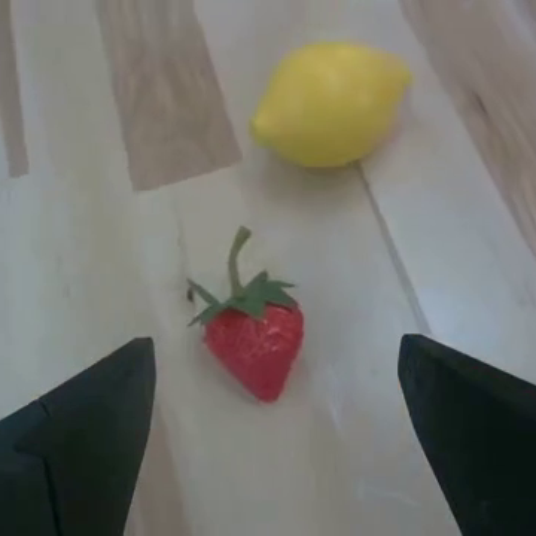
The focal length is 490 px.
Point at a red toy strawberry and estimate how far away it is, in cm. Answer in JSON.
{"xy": [252, 322], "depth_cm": 15.0}
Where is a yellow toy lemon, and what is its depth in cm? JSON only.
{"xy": [325, 118], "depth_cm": 16.0}
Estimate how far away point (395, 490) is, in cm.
15.1
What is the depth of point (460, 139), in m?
0.19
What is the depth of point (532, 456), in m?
0.07
